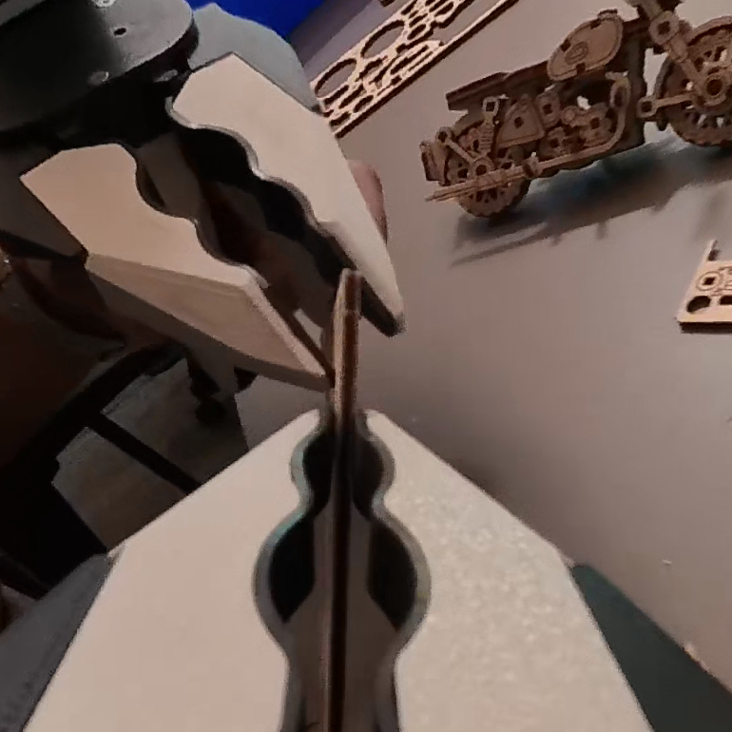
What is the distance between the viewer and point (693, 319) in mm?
234

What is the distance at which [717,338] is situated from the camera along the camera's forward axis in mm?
229

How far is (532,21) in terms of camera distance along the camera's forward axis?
0.416 m

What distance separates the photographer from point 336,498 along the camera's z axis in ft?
0.470

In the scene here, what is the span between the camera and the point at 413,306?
1.064 ft
